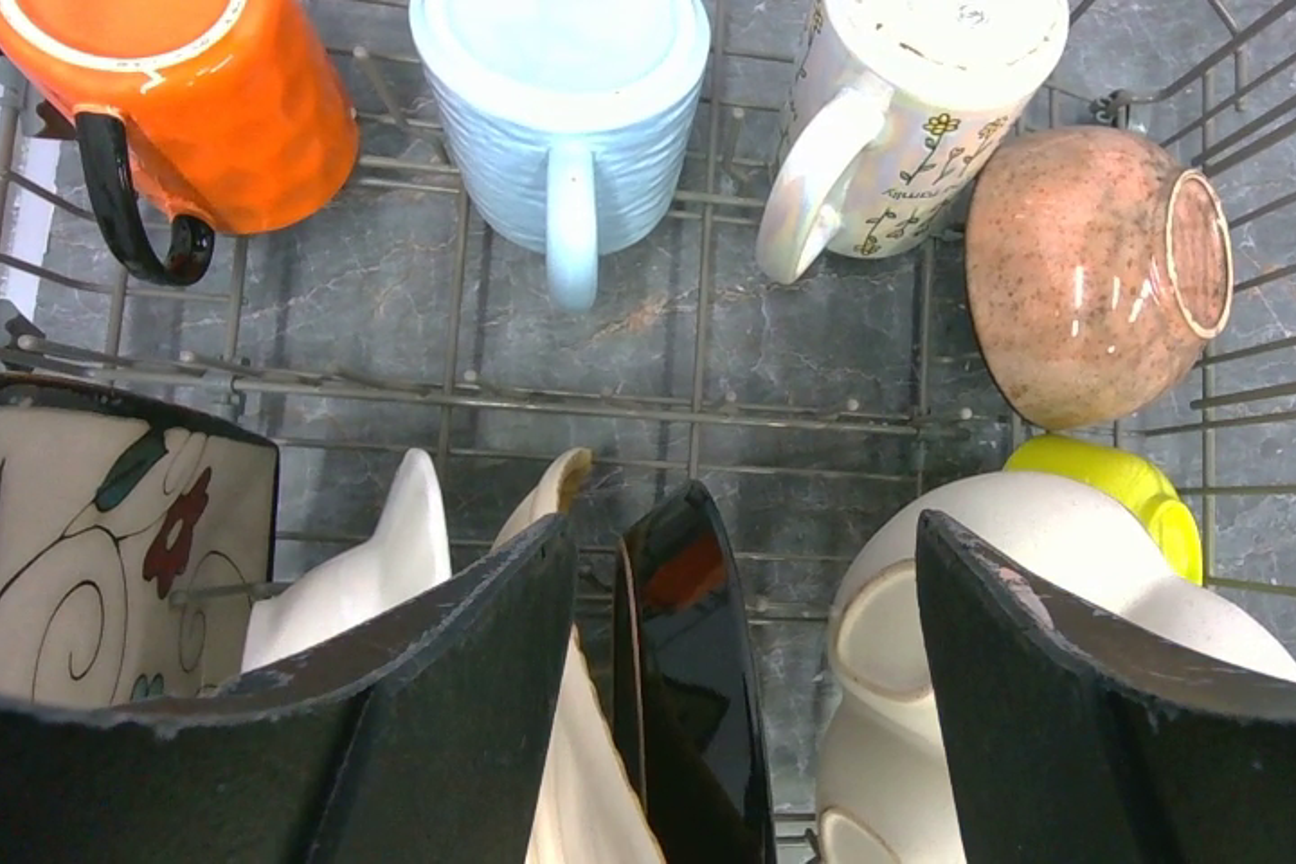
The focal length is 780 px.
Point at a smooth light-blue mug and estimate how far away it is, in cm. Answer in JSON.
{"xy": [564, 76], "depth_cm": 26.1}
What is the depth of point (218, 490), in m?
0.25
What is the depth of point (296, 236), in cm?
36.1
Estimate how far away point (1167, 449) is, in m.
0.43
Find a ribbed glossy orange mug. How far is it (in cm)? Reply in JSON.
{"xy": [193, 85], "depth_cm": 24.0}
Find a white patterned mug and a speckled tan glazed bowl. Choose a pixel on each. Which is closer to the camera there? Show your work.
White patterned mug: at (918, 71), depth ≈ 24.7 cm
Speckled tan glazed bowl: at (1098, 270), depth ≈ 27.9 cm
Compare the depths: 24.7 < 27.9
Answer: white patterned mug
